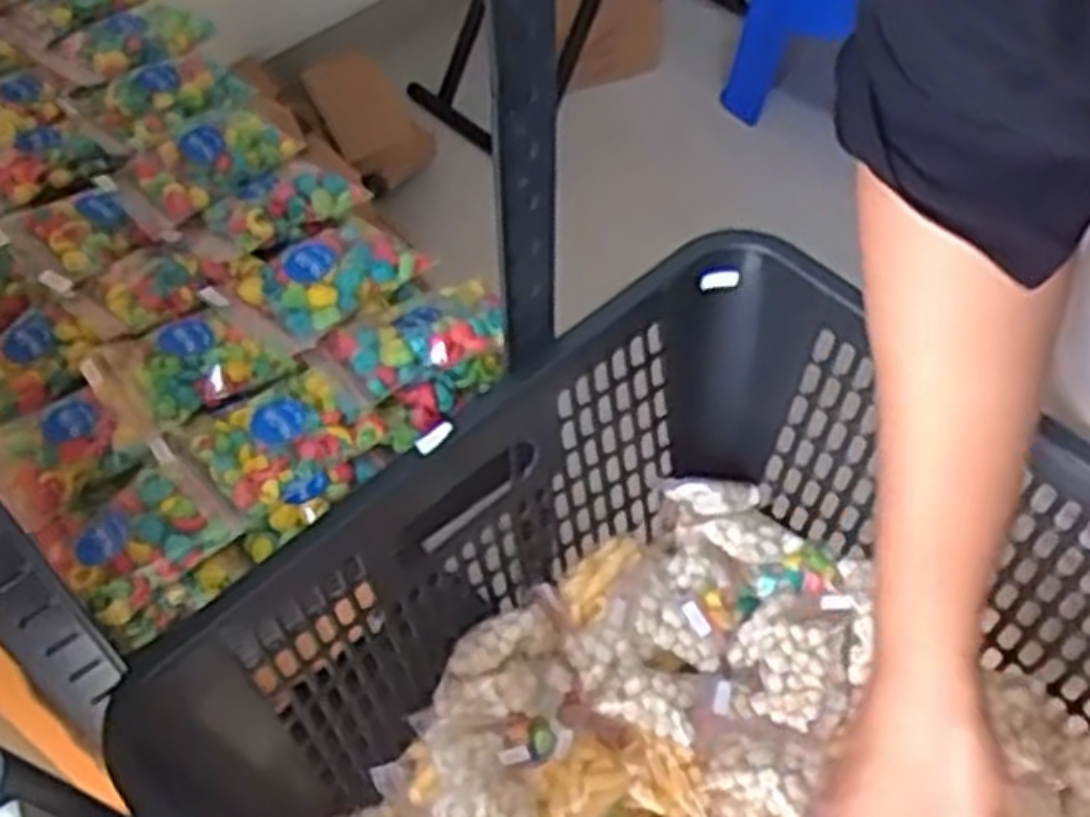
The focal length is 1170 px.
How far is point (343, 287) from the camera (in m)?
0.637
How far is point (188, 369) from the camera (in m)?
0.615
